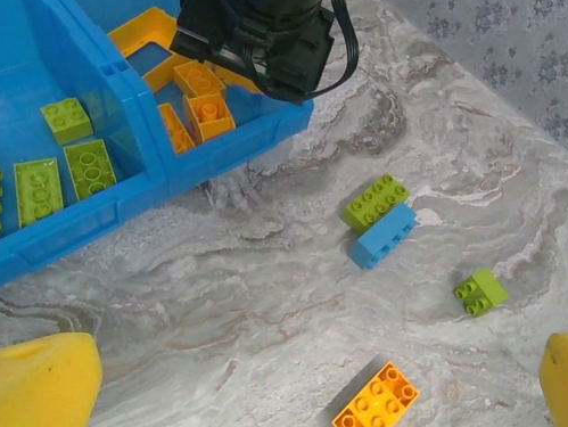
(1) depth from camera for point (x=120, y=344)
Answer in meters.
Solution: 0.334
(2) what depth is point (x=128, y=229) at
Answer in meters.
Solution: 0.381
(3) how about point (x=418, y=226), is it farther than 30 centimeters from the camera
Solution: yes
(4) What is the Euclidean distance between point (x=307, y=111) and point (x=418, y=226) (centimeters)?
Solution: 15.3
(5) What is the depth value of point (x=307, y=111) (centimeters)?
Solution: 40.9
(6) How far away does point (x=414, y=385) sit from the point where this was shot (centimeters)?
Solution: 35.0
